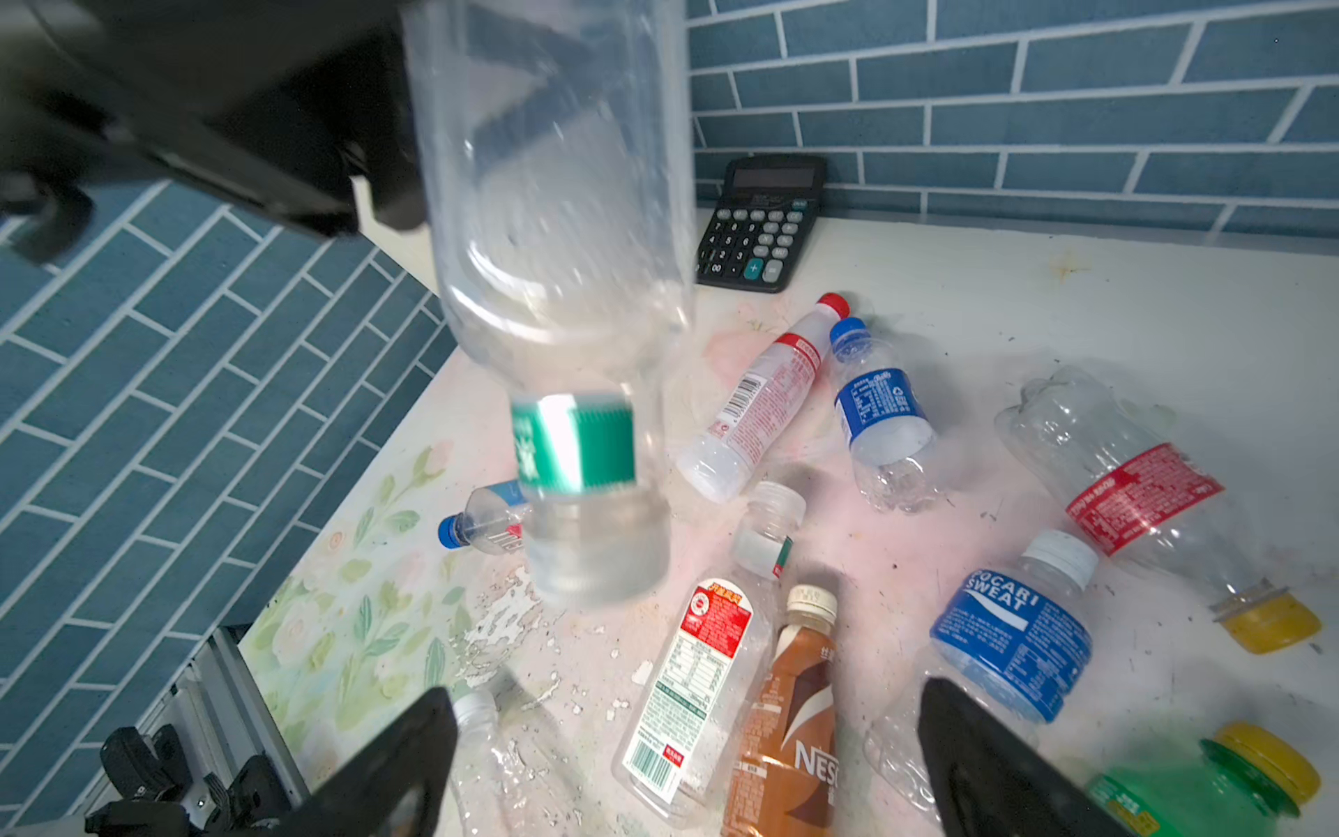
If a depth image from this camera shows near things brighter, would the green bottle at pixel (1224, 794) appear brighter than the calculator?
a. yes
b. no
a
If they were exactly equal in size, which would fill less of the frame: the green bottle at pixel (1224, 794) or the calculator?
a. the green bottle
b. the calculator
b
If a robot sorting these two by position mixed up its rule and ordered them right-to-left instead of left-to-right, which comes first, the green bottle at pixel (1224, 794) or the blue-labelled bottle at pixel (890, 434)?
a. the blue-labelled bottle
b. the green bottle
b
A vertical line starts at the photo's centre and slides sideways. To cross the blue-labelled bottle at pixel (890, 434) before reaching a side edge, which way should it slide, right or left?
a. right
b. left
a
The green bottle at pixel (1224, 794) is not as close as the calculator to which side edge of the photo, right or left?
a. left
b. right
a
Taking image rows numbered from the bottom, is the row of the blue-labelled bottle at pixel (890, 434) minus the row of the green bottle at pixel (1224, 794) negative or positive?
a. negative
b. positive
b
